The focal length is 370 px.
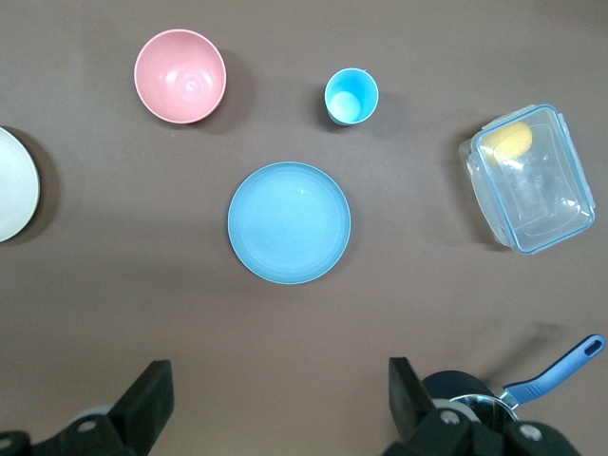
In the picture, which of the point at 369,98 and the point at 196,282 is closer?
the point at 369,98

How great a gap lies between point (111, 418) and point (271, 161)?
0.53 metres

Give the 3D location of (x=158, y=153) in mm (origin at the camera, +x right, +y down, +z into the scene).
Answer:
(-245, -126, 605)

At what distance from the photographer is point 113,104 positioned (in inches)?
23.41

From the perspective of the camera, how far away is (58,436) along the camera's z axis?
0.10 metres

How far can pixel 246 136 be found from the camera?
605mm

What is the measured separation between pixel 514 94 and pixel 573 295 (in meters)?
0.37

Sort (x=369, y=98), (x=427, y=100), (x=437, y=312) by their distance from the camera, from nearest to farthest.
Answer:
(x=369, y=98) → (x=427, y=100) → (x=437, y=312)

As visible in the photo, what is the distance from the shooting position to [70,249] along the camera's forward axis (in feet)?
2.03

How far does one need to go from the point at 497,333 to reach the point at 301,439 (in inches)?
15.73

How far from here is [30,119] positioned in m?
0.59

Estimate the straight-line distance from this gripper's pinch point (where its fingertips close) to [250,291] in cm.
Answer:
47.9

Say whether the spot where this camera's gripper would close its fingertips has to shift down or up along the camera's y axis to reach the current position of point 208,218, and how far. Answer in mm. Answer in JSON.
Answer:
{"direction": "up", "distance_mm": 79}

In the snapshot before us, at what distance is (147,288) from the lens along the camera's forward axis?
2.061 feet

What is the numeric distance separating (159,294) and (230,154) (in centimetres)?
27.0

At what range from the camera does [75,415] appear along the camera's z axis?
0.65 metres

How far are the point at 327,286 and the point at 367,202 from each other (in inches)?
6.23

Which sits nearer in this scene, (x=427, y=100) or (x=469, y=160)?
(x=469, y=160)

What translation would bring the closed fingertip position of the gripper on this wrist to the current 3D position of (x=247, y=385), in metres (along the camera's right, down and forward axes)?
(-0.094, 0.217, 0.486)

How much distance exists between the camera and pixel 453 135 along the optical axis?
24.02 inches

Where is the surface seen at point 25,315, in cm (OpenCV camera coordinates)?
(-48.6, 14.9, 62.9)

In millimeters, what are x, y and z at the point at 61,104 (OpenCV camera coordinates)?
(-399, -203, 593)

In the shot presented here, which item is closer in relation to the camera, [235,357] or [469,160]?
[469,160]

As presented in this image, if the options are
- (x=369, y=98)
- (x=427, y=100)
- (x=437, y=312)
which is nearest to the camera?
(x=369, y=98)

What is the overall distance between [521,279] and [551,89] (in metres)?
0.32

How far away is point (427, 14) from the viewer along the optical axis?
588mm

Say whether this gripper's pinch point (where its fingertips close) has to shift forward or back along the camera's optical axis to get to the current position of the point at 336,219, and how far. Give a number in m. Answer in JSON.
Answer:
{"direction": "forward", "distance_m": 0.453}
